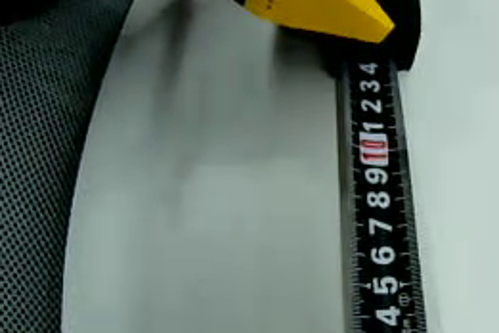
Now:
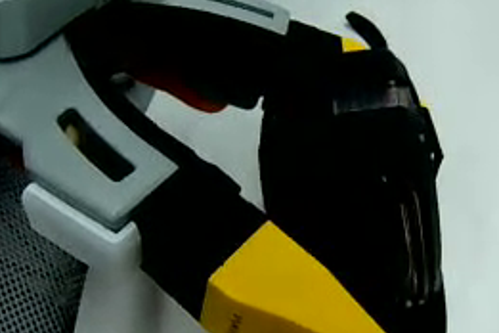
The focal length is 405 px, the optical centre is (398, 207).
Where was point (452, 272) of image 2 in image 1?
[429, 26]
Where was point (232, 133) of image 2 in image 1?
out of view
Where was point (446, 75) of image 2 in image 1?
out of view
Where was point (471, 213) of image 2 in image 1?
out of view
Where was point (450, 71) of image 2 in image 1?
out of view
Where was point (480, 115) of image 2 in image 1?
out of view
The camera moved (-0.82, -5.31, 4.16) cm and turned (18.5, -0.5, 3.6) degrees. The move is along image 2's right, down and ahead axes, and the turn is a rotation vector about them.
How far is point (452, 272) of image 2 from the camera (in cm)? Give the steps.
Same point in image 1: (429, 26)
Lens distortion: too large to triangulate
Depth ≈ 16.2 cm
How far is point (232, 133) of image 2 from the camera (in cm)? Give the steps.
Same point in image 1: out of view, so can't triangulate
Depth ≈ 23.5 cm
